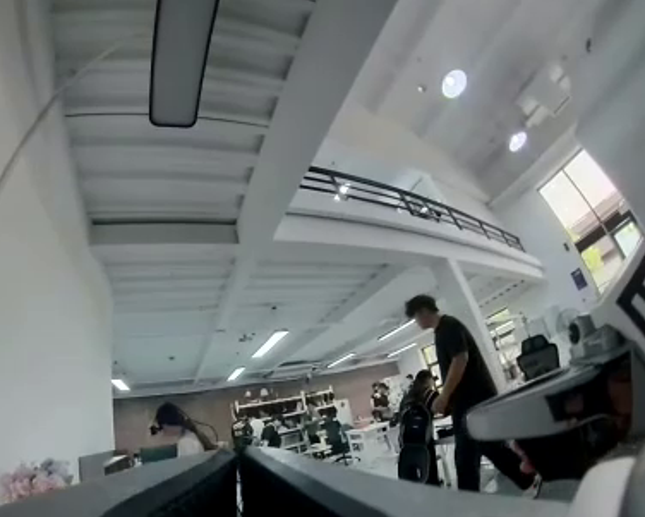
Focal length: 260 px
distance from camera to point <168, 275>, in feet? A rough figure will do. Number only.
7
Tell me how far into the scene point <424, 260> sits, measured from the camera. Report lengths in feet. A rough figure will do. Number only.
11
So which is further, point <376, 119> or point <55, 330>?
point <376, 119>
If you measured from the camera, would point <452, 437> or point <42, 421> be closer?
point <42, 421>
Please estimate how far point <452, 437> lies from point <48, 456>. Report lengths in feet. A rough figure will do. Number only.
11
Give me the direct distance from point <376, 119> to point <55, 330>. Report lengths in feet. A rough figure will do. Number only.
21
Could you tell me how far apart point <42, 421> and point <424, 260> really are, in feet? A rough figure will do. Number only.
12
